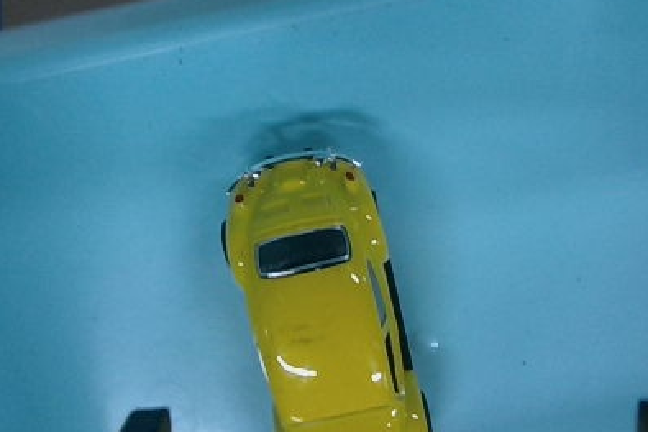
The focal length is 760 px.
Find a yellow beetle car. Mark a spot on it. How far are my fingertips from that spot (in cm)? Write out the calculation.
Where the fingertips would meet: pixel (399, 423), depth ≈ 16.0 cm
Yellow beetle car: pixel (304, 243), depth ≈ 19.4 cm
Ahead = object depth − fingertip depth = 19.4 − 16.0 = 3.4 cm
Right of the fingertips ≈ -2.2 cm
Down from the fingertips ≈ -3.4 cm
Distance = √(ahead² + right² + down²) = √(3.4² + (-2.2)² + (-3.4)²) = 5.3 cm
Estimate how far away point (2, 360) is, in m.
0.239
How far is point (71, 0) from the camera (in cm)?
23.0
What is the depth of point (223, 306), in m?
0.236
